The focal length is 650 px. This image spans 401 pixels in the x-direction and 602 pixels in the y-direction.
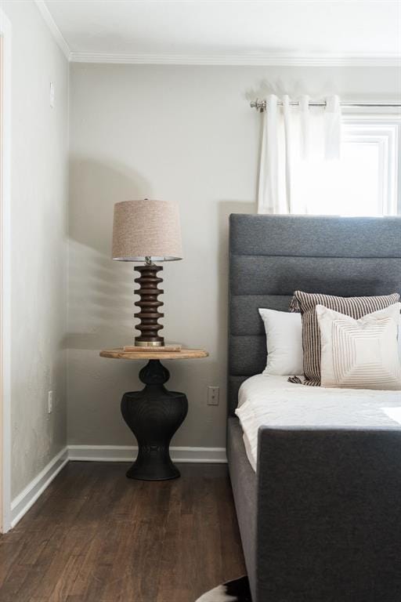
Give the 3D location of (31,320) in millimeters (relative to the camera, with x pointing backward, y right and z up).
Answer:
(-3238, -839, -95)

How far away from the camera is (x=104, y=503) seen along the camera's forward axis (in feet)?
10.6

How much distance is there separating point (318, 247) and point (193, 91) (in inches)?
50.2

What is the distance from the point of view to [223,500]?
332 cm

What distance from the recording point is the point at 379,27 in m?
3.63

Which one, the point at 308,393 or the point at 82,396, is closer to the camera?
the point at 308,393

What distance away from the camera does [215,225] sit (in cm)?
410

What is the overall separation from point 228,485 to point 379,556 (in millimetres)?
1852

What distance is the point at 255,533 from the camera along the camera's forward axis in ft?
6.07

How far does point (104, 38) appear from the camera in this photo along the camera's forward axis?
3844mm

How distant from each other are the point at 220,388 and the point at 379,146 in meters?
1.86

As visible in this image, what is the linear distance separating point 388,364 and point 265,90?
77.8 inches

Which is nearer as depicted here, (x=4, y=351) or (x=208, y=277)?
(x=4, y=351)

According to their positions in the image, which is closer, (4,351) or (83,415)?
(4,351)

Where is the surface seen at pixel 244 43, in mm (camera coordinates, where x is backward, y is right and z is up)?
(-3883, 264, 1533)

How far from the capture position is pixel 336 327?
10.6ft

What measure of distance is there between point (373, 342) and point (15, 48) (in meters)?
2.15

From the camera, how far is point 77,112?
4.11 meters

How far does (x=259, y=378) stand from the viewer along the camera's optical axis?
3496mm

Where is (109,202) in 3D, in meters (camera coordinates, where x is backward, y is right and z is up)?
(-4.11, -0.58, 0.62)

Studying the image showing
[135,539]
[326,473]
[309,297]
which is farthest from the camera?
[309,297]

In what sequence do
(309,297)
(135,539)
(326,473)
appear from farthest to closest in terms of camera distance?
(309,297) → (135,539) → (326,473)

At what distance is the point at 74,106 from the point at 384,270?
2.16 m
